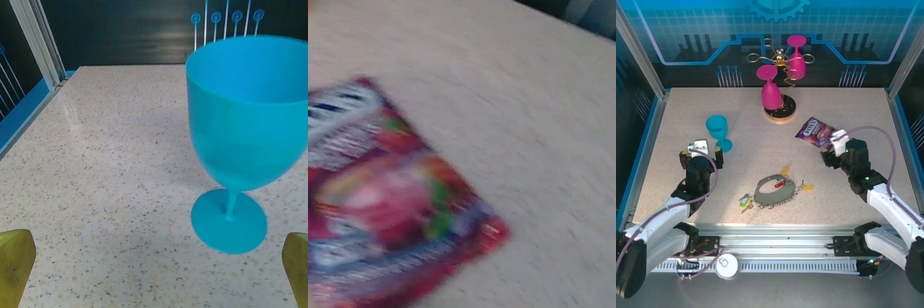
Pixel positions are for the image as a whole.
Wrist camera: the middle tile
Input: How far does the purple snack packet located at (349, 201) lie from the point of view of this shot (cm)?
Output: 25.6 cm
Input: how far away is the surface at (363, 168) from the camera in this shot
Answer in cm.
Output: 27.1 cm
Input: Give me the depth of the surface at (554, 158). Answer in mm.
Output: 387 mm
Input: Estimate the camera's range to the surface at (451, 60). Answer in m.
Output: 0.419 m
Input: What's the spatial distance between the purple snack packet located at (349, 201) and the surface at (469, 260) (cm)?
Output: 8.2 cm
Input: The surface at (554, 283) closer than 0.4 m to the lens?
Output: yes
